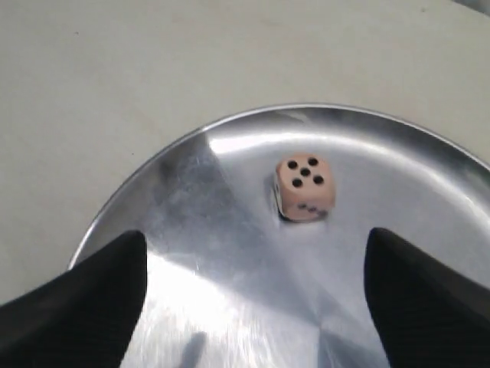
Is the die seen at (303, 183) wider than 8 centimetres across? (Y/N)

N

If the die seen at (303, 183) were slid to the steel plate seen at (253, 289), which way would it move in the image, down or up?

down

